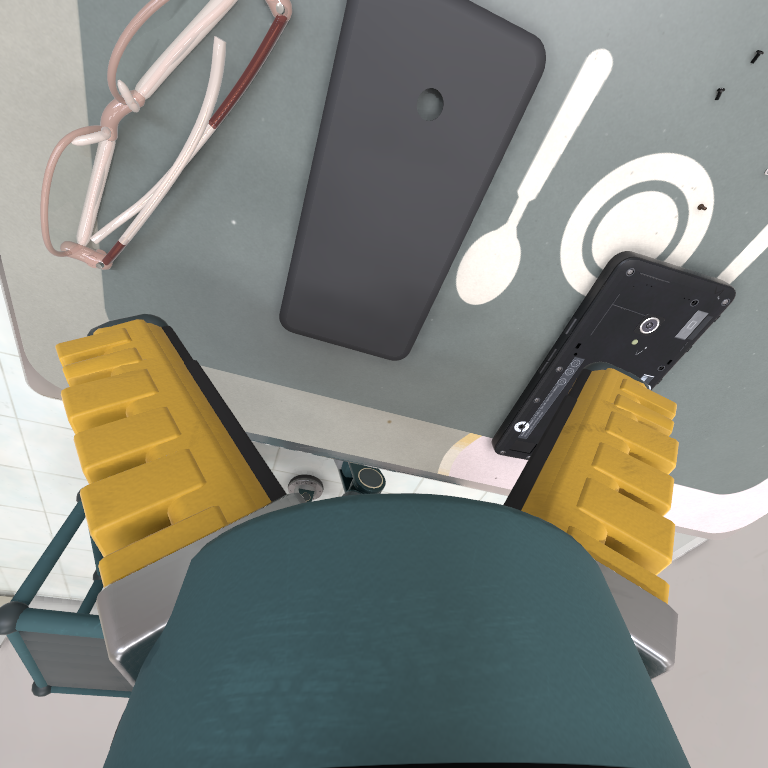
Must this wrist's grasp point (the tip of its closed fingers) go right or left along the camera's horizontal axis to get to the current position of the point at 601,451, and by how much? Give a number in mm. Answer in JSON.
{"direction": "right", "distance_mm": 46}

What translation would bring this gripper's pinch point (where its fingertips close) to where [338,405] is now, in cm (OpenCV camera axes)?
(-2.8, 1.4, 13.4)

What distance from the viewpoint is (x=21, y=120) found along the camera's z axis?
0.509 ft

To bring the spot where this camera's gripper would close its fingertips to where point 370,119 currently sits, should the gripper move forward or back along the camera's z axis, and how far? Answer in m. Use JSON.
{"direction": "forward", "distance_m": 0.035}

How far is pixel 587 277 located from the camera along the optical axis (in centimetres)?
20.1

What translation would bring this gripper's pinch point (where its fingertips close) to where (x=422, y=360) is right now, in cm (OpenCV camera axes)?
(2.3, -1.3, 11.3)

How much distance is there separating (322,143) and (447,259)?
0.073 meters

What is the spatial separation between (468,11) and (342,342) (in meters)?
0.143

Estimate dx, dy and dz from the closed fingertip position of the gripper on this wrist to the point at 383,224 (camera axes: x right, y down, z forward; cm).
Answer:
(0.1, -7.1, 6.0)

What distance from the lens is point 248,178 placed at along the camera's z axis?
0.170 metres

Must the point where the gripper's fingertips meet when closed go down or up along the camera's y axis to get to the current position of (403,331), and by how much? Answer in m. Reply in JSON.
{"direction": "up", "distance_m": 0.028}

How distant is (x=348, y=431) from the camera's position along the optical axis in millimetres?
267

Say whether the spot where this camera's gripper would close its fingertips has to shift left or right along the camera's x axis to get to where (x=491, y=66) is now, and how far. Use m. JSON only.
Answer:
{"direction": "right", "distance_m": 0.040}

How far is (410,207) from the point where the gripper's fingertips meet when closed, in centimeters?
9.6

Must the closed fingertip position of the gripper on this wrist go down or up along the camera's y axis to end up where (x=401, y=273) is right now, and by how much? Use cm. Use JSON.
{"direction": "up", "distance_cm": 5.3}

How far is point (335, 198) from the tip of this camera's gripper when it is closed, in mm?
98

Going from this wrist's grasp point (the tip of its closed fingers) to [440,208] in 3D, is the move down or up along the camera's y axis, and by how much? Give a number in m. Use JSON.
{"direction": "up", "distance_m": 0.077}

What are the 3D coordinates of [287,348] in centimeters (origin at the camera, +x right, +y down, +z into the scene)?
(-5.5, -2.0, 22.5)

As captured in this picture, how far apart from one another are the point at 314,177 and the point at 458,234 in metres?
0.068

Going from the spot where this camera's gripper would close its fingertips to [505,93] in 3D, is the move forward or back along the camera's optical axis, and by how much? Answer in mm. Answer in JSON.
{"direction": "forward", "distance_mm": 30}
